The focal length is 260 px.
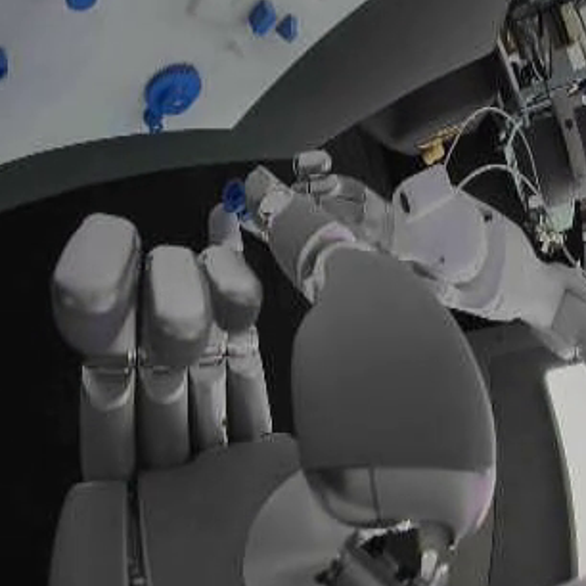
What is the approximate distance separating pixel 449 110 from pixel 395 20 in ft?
3.657

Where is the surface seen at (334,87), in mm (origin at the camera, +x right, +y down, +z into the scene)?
(79, -293, 405)

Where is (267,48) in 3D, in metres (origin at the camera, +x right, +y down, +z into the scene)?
(-0.024, -0.218, 0.237)

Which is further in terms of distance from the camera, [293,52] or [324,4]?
[293,52]

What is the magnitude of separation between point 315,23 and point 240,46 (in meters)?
0.085

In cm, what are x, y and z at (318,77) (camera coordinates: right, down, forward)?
(4.6, -27.0, 35.2)

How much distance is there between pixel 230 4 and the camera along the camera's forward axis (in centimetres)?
15.7

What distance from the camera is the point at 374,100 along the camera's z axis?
0.534m

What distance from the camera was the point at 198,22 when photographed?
16.0cm

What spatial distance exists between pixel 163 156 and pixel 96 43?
0.828ft

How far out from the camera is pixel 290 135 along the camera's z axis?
56.0 centimetres

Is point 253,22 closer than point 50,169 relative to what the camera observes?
Yes

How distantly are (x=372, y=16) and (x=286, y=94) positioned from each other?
0.170 metres

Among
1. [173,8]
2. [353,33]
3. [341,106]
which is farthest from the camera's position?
[341,106]

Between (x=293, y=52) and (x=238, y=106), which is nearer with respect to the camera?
(x=293, y=52)

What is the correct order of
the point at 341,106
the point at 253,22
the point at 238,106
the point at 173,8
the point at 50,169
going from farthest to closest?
the point at 341,106 > the point at 238,106 > the point at 50,169 > the point at 253,22 > the point at 173,8

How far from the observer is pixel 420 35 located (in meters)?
0.301

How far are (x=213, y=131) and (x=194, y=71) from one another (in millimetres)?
170

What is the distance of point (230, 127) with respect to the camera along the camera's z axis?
0.386 meters

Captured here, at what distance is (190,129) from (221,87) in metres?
0.090

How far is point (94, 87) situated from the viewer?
156 millimetres

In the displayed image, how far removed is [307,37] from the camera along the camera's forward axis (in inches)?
9.57

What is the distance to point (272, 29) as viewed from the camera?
20.7cm
